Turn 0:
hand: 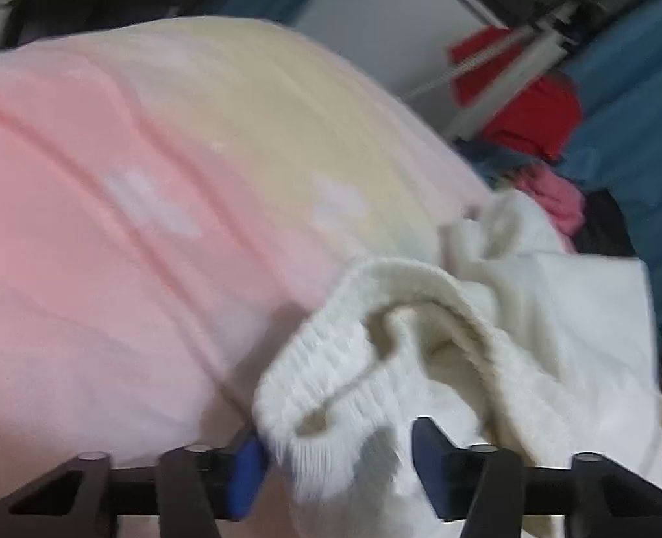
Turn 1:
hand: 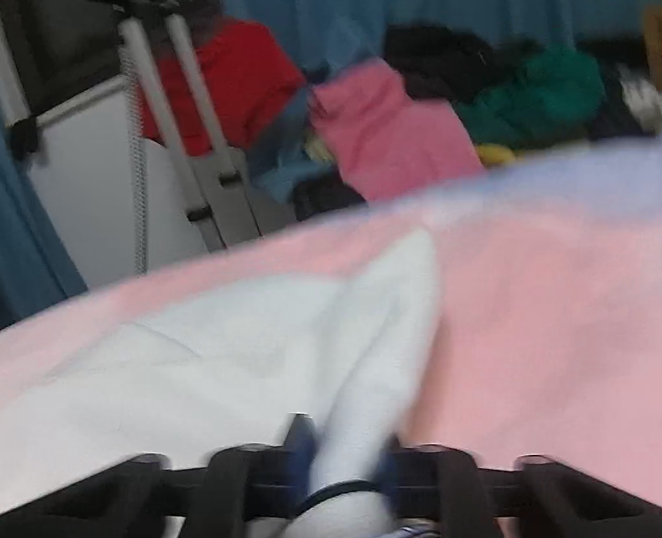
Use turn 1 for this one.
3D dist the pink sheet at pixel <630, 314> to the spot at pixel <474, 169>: 0.71 m
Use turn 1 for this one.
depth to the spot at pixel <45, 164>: 1.39 m
